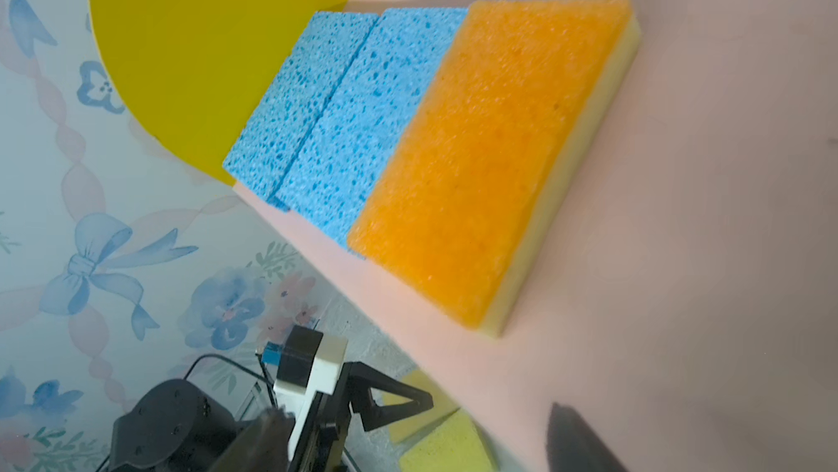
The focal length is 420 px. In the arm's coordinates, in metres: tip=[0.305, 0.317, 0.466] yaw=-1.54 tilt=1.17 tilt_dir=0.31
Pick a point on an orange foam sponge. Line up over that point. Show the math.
Orange foam sponge: at (453, 222)
Going straight down, the gripper lands at: (497, 448)
Error right in the image ≈ 0.001 m
Error up in the image ≈ 0.063 m
Image right, in the arm's axes = (cos(yaw), sin(yaw)) = (cos(-1.54), sin(-1.54)) = (0.031, -1.000)
Image up, in the arm's axes = (-sin(yaw), cos(yaw)) = (1.000, 0.031)
Move = error right * image right + error up * image up = 0.001 * (0.031, -1.000) + 0.063 * (1.000, 0.031) = (0.063, 0.001) m
New position = tip + move = (0.305, 0.317) + (0.063, 0.001) = (0.368, 0.318) m
Distance to move = sqrt(0.063^2 + 0.001^2) = 0.063 m
Lined up already (within 0.02 m)? 0.063 >= 0.02, so no
